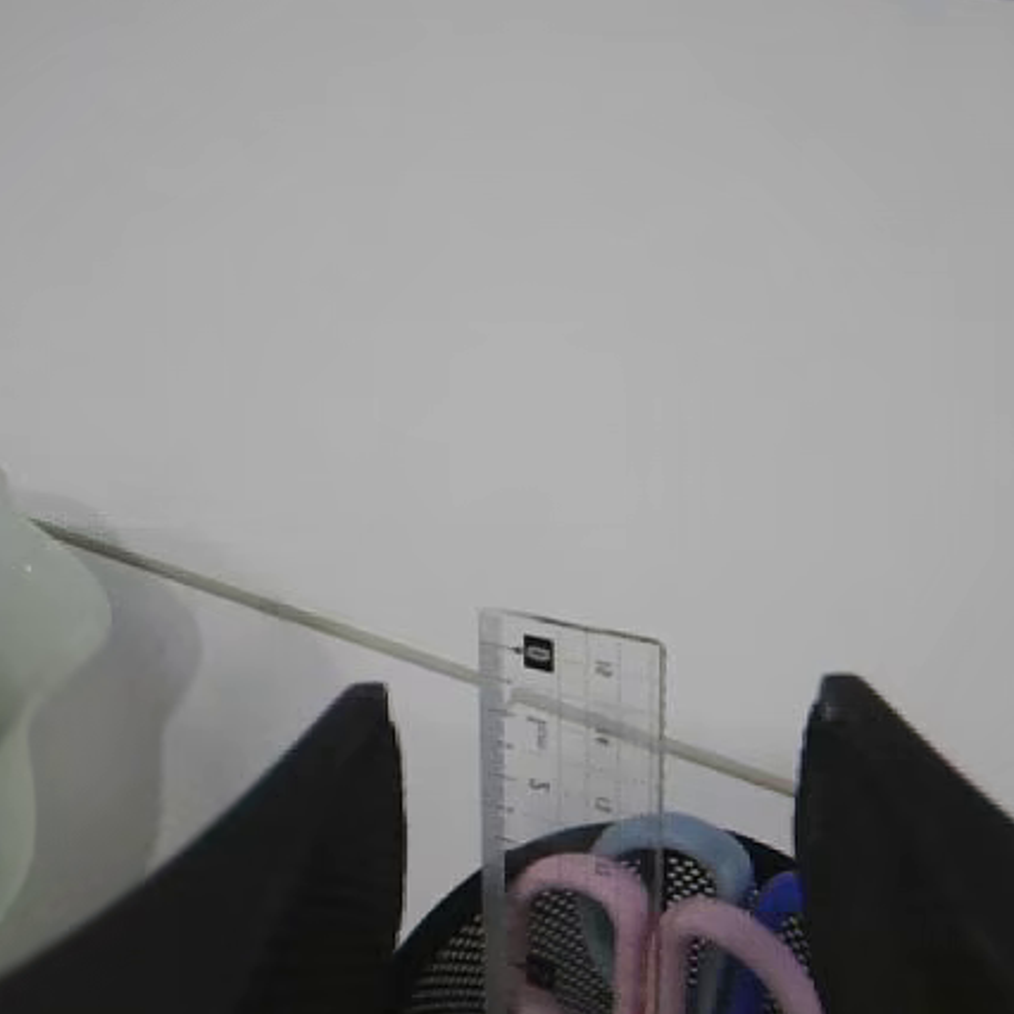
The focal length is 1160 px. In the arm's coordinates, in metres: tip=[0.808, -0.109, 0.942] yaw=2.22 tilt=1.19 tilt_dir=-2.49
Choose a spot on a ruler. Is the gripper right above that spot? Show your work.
Ruler: at (572, 696)
Spot straight below the gripper: (587, 941)
Error right in the picture ≈ -0.003 m
Error up in the picture ≈ 0.024 m
Picture right, in the arm's axes = (cos(yaw), sin(yaw)) = (cos(2.22), sin(2.22)) = (-0.605, 0.797)
Picture up, in the arm's axes = (-sin(yaw), cos(yaw)) = (-0.797, -0.605)
Move = error right * picture right + error up * picture up = -0.003 * (-0.605, 0.797) + 0.024 * (-0.797, -0.605) = (-0.017, -0.017) m
Target = tip + move = (0.808, -0.109) + (-0.017, -0.017) = (0.791, -0.126) m
Length of the move = sqrt((-0.017)^2 + (-0.017)^2) = 0.024 m
Lined up (within 0.02 m)? 0.024 >= 0.02, so no
